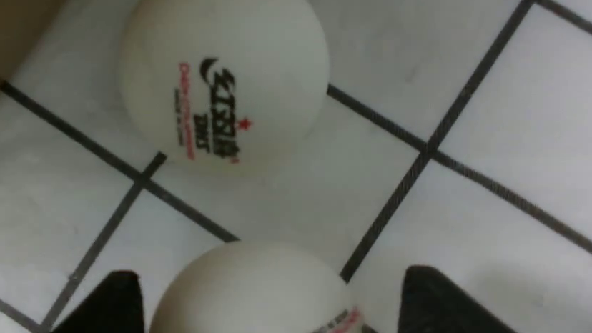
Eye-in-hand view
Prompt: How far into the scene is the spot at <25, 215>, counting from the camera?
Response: Estimated at 13.8 centimeters.

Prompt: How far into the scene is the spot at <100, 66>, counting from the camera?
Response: Estimated at 14.0 centimeters.

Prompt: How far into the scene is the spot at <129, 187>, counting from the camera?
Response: Estimated at 13.7 centimeters.

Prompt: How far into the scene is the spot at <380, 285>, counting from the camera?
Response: Estimated at 13.3 centimeters.

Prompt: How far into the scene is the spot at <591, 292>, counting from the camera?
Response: Estimated at 13.0 centimeters.

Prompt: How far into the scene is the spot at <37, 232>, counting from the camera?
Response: Estimated at 13.8 centimeters.

